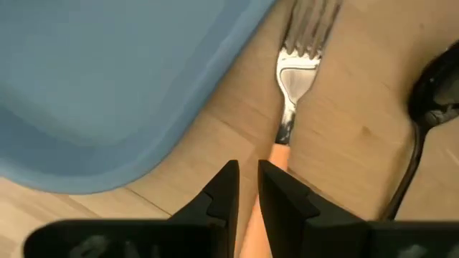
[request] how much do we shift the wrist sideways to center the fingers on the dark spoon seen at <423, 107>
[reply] right: 9.6 cm
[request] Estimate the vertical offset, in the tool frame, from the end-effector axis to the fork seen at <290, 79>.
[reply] up: 3.6 cm
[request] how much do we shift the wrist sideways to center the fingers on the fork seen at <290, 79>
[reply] right: 2.4 cm
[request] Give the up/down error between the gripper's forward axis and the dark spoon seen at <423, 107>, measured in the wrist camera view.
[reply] up: 2.2 cm
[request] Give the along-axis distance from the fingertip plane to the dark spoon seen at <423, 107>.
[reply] approximately 2.6 cm
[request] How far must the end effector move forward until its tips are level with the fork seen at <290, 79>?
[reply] approximately 3.5 cm
